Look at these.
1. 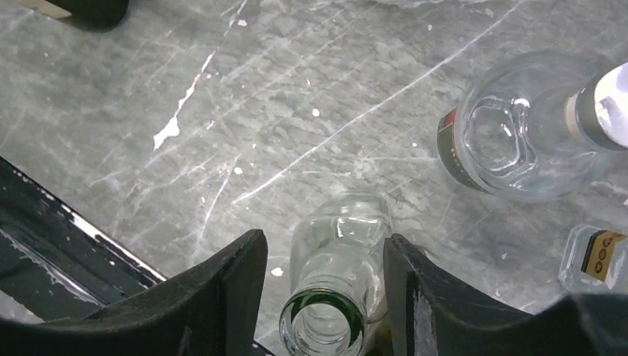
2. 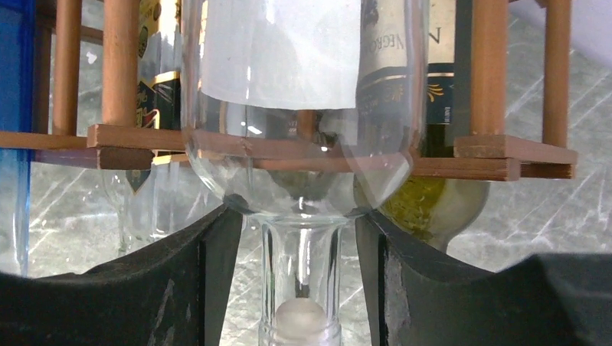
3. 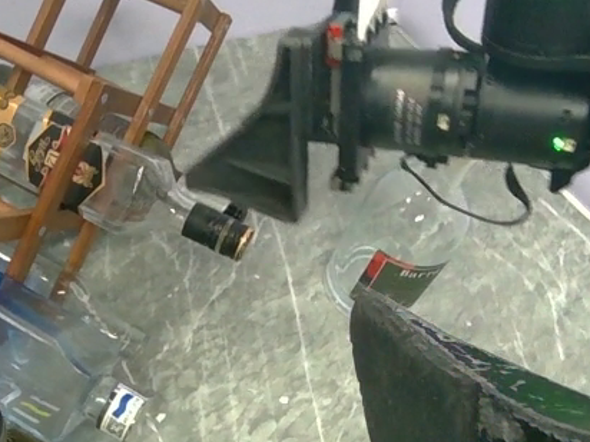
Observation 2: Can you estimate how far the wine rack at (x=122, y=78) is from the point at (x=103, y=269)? 0.086 metres.
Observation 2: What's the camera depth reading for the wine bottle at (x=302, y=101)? 0.101 metres.
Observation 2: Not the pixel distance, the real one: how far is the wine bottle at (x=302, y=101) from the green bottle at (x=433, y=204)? 0.127 metres.
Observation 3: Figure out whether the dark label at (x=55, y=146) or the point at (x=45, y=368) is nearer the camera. The point at (x=45, y=368).
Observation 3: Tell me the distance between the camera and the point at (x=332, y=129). 0.339 metres.
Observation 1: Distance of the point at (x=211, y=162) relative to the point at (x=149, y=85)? 0.099 metres.
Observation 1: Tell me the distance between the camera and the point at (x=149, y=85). 0.417 metres.
